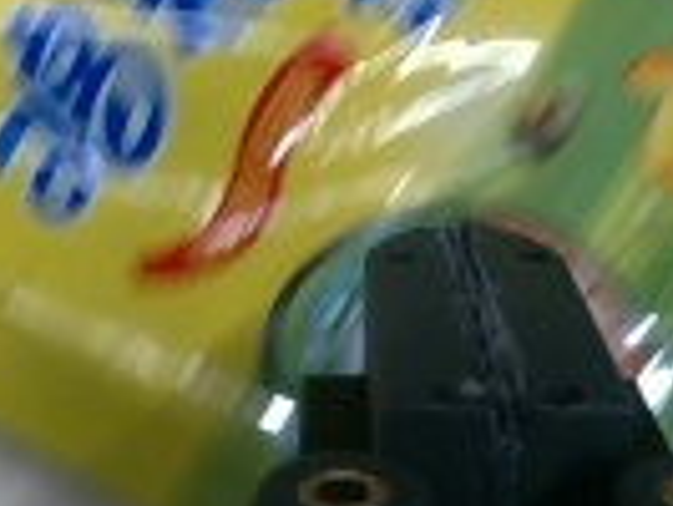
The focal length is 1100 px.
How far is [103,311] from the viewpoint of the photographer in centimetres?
12.5

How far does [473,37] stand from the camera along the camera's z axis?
0.14m

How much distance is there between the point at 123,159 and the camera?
0.13 metres

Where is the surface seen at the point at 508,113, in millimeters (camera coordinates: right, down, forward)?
(21, -17, 136)

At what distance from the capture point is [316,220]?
0.412ft

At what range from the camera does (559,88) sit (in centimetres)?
13.7

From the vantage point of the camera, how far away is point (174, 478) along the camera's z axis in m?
0.12

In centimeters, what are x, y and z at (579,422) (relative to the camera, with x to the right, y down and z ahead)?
(1.7, 1.2, 7.7)

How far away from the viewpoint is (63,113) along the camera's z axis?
0.13 metres

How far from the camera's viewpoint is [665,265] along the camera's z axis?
0.13 metres

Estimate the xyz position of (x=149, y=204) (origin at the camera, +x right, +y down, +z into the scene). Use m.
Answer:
(-0.022, -0.006, 0.129)

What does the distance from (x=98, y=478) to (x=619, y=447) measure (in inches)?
2.71

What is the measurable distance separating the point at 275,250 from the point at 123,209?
0.02 meters

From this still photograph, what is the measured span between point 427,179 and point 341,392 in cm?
4.5

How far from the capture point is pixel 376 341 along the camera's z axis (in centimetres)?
8.6
